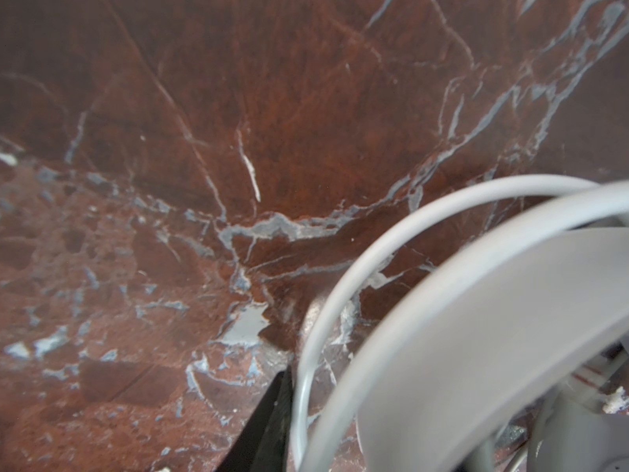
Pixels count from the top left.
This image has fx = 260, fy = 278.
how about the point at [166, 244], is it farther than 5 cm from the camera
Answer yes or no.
Yes.
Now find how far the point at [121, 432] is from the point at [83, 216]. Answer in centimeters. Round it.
8 cm.
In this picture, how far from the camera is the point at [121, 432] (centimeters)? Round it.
11 cm.
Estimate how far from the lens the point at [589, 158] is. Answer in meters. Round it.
0.10 m.
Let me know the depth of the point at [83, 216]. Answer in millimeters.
83 mm.
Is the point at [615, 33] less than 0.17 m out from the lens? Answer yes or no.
Yes.
